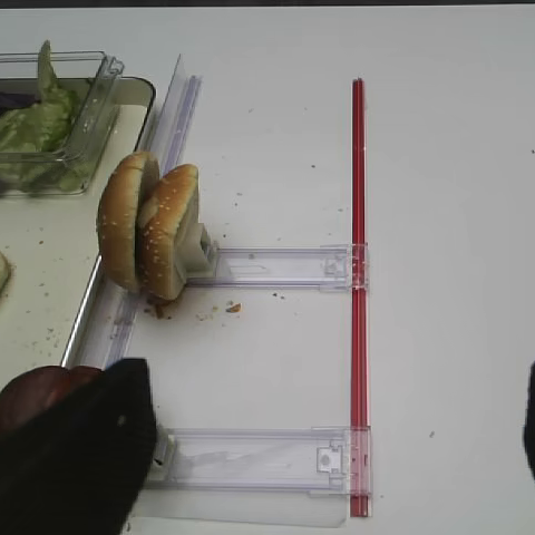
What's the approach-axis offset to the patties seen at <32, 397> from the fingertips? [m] About 0.133 meters along the axis.
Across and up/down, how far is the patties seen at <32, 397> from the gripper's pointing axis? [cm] The gripper should go 15.5 centimeters left and 9.7 centimeters down.
